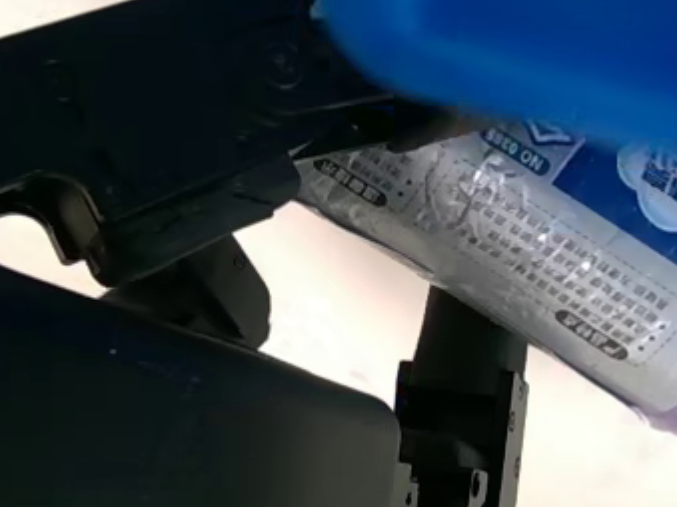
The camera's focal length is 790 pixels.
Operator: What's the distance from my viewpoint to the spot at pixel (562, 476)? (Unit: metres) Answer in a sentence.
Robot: Relative to the camera, the spot at pixel (562, 476) sits at a depth of 0.344 metres.
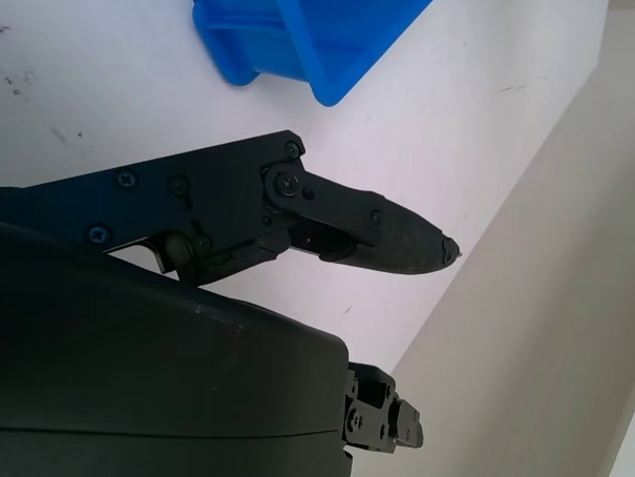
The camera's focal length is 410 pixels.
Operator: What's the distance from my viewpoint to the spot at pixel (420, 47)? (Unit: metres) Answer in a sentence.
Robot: Relative to the camera, the spot at pixel (420, 47) sits at a depth of 0.352 metres.
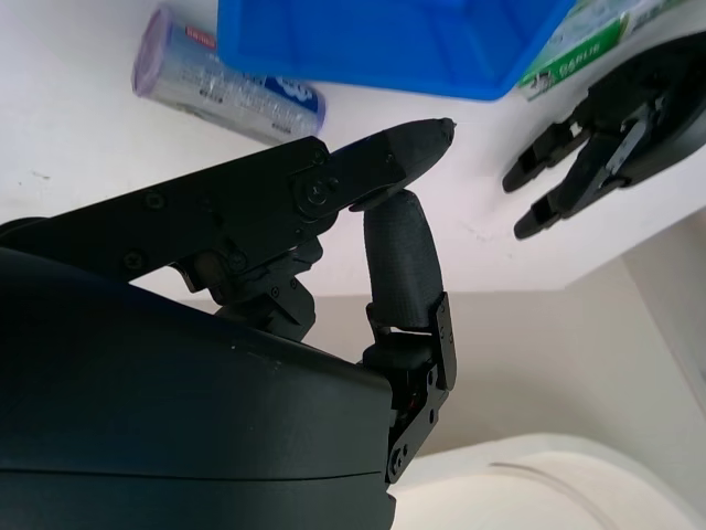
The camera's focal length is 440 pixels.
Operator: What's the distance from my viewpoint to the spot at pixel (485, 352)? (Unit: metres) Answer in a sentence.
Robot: Relative to the camera, the spot at pixel (485, 352) sits at a depth of 0.802 metres.
